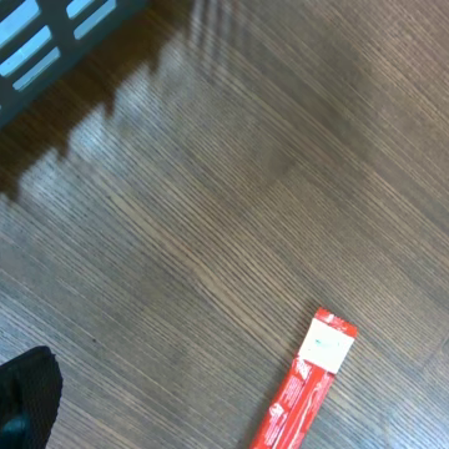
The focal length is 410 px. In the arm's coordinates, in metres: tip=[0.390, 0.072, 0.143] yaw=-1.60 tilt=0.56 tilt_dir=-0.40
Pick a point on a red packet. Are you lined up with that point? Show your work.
Red packet: pixel (329, 338)
Spot straight below the gripper: (204, 295)
Offset right in the picture ≈ 0.080 m
Offset up in the picture ≈ -0.029 m
Picture right, in the arm's axes = (cos(yaw), sin(yaw)) = (cos(-1.60), sin(-1.60)) = (-0.029, -1.000)
Picture up, in the arm's axes = (-sin(yaw), cos(yaw)) = (1.000, -0.029)
Move = offset right × picture right + offset up × picture up = 0.080 × (-0.029, -1.000) + (-0.029) × (1.000, -0.029) = (-0.031, -0.079) m
New position = tip + move = (0.390, 0.072) + (-0.031, -0.079) = (0.359, -0.007) m
Distance to move = √((-0.031)² + (-0.079)²) = 0.085 m
Lined up (within 0.02 m)? 0.085 ≥ 0.02, so no
